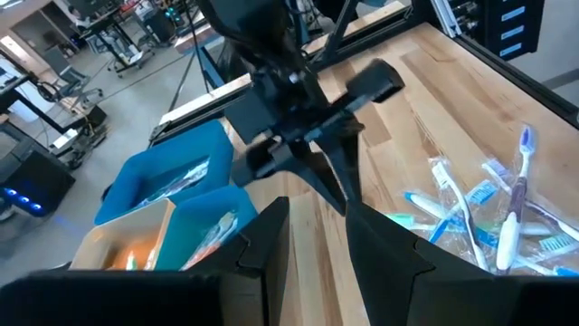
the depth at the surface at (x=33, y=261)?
247 cm

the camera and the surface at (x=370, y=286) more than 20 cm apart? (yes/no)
no

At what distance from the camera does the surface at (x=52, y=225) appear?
281 cm

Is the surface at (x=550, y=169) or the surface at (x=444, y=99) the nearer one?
the surface at (x=550, y=169)

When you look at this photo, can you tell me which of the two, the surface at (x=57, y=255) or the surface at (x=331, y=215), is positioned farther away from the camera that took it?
the surface at (x=57, y=255)

